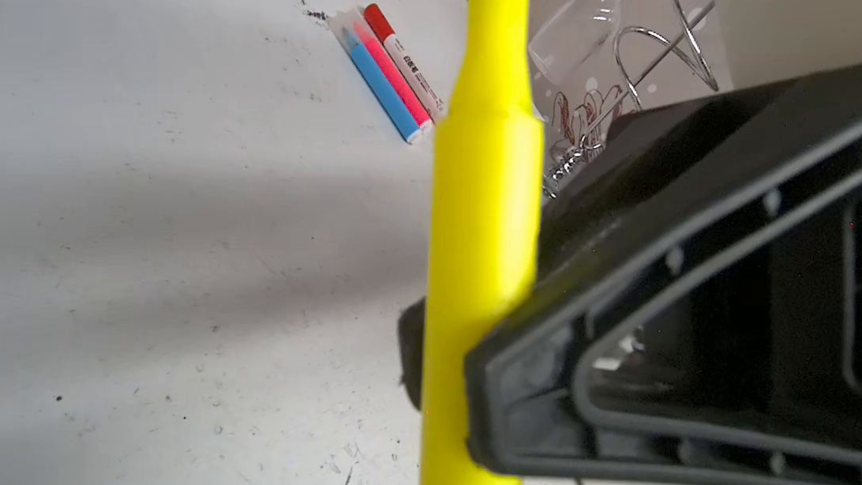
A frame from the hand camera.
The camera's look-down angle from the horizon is 34 degrees.
